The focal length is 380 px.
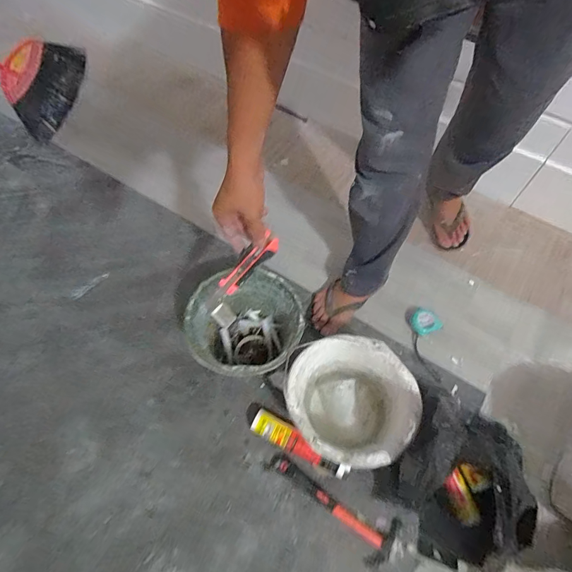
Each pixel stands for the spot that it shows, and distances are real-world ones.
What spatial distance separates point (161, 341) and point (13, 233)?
570mm

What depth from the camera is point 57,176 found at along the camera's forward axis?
1.25 metres

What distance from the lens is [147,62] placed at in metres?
1.46

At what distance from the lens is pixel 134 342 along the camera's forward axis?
38.15 inches

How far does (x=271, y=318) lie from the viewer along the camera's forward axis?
0.95 m

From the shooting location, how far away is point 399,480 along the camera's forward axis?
2.286 feet

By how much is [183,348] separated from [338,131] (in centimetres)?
88.2

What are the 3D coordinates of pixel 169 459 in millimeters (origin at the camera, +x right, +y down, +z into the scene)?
(-252, 375, 829)

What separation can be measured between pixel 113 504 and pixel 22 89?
1207 millimetres

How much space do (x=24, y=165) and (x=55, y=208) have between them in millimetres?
219

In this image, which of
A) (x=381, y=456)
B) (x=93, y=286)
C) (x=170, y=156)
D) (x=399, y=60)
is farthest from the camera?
(x=170, y=156)

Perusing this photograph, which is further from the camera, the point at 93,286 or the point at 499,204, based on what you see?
the point at 499,204

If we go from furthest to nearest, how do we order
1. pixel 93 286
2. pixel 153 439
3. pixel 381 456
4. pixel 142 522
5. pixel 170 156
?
pixel 170 156 → pixel 93 286 → pixel 153 439 → pixel 142 522 → pixel 381 456

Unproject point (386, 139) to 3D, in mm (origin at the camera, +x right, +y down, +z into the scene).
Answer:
(160, -232, 608)

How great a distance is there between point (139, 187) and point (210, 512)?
1000 millimetres

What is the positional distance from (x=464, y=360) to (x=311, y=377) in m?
0.41

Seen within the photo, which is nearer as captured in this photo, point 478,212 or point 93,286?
point 93,286

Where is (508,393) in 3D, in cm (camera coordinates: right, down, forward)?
(53.8, 25.8, 92.5)

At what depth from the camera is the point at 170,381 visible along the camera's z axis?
909mm

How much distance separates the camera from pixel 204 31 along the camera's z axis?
1.52 metres

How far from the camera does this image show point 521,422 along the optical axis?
887 millimetres

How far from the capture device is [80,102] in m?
1.31

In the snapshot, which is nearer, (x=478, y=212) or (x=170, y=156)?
(x=478, y=212)
